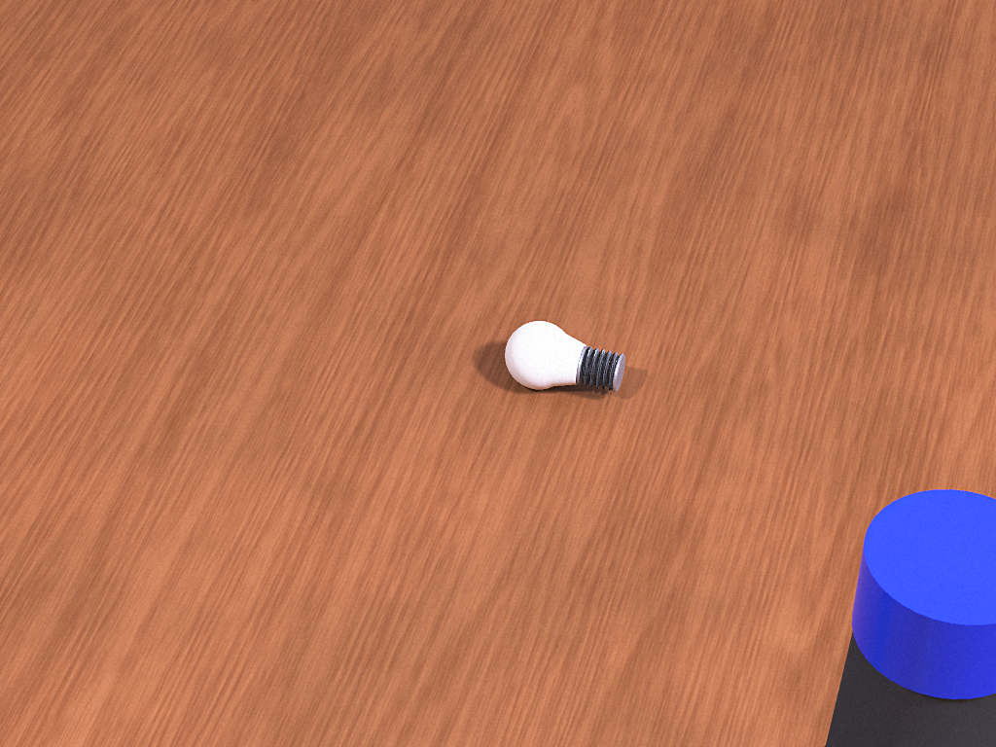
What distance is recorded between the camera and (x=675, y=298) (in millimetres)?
831

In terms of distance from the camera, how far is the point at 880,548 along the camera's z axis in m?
0.424

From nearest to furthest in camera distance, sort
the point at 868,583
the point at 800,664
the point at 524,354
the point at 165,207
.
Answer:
the point at 868,583
the point at 800,664
the point at 524,354
the point at 165,207

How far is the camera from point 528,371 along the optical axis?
0.785 m

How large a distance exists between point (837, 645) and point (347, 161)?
253 mm

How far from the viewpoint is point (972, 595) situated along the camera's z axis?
41.7 centimetres

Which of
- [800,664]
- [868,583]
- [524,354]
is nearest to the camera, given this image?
[868,583]

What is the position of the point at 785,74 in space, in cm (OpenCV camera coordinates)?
(9.9, -10.3, 92.2)

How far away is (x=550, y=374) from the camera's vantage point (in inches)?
30.93

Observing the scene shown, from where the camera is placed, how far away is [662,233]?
2.804 ft

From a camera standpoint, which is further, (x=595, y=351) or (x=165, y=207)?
(x=165, y=207)

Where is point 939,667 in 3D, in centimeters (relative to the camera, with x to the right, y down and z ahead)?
(6.9, 4.6, 41.9)

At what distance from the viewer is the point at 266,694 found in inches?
27.73

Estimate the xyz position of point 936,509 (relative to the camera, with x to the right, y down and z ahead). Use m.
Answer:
(0.070, 0.022, 0.431)

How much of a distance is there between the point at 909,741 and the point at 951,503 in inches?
1.53

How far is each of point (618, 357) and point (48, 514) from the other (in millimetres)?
171

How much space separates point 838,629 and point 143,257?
0.254 m

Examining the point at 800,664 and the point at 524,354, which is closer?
the point at 800,664

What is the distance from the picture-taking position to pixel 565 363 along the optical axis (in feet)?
2.574

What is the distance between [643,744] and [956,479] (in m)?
0.139

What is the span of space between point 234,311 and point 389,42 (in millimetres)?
152

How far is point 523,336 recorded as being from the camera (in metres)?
0.786
